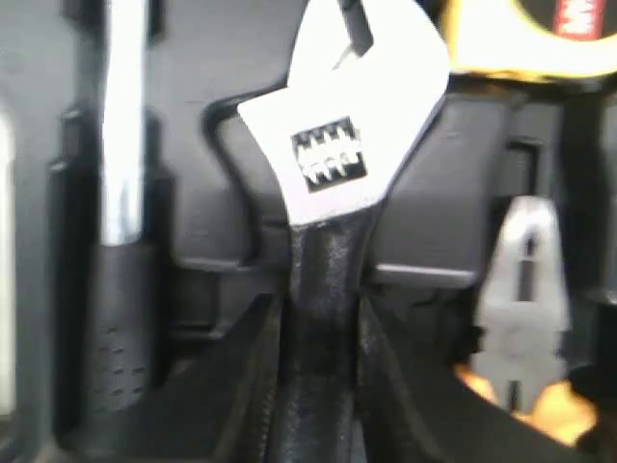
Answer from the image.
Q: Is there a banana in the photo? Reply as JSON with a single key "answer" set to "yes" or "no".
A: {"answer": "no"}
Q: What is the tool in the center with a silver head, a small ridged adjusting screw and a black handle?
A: An adjustable wrench
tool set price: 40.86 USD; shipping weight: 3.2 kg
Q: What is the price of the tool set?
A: The tool set costs 40.86 USD.
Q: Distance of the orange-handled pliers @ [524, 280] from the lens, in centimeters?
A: approximately 12.8 cm
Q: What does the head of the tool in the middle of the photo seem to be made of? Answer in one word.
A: Metal
